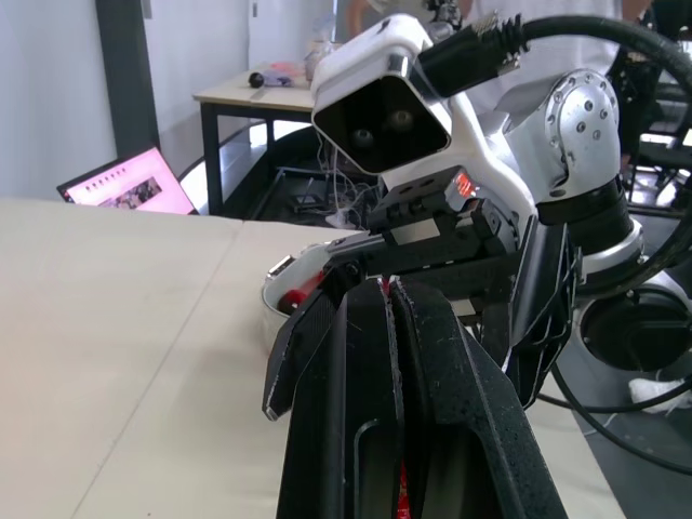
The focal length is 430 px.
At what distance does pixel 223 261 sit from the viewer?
1.865 feet

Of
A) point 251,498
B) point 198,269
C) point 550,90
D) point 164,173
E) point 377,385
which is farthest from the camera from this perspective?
point 164,173

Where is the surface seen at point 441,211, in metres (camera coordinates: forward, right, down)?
(0.156, 0.034, -0.017)

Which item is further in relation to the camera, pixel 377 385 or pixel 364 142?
pixel 364 142

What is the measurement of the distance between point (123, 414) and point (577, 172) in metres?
0.378

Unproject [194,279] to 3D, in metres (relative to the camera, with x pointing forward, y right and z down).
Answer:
(0.527, -0.193, 0.026)

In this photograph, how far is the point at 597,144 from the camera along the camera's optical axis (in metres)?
0.236

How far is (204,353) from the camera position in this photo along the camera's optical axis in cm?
41.8

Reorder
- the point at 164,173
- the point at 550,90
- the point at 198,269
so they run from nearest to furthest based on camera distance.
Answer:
the point at 550,90, the point at 198,269, the point at 164,173

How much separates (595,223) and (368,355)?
0.244m

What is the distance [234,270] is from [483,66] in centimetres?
46.4

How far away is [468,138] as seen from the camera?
162 mm

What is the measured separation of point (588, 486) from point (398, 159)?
30.6 centimetres

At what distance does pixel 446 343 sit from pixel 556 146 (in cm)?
20.5

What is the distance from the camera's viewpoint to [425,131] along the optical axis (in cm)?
15.2

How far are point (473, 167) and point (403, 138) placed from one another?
0.100 ft

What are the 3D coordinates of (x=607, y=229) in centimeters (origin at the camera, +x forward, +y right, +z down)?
(25.8, 15.7, -1.7)

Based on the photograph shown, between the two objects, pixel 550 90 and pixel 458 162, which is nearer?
pixel 458 162

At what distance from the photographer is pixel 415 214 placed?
0.160m

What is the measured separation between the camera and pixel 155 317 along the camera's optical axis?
1.501 feet

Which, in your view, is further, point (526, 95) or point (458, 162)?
point (526, 95)

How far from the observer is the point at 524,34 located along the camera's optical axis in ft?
0.422

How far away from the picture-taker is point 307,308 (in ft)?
0.540
